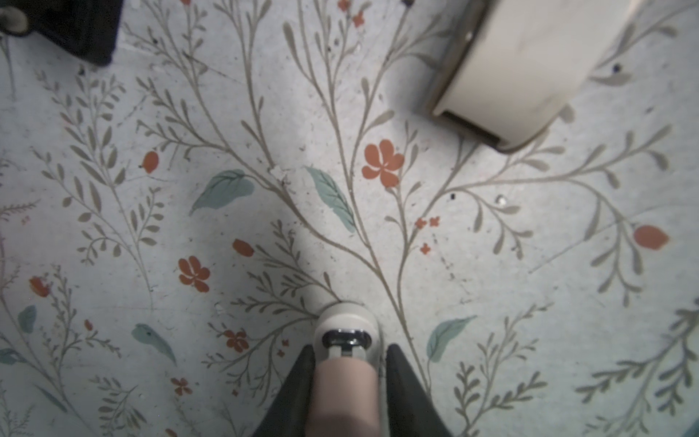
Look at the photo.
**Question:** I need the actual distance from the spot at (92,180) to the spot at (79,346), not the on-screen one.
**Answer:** 9.7 centimetres

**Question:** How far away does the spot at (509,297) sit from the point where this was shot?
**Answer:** 9.4 centimetres

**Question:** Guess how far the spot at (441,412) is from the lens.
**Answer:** 11.3 centimetres

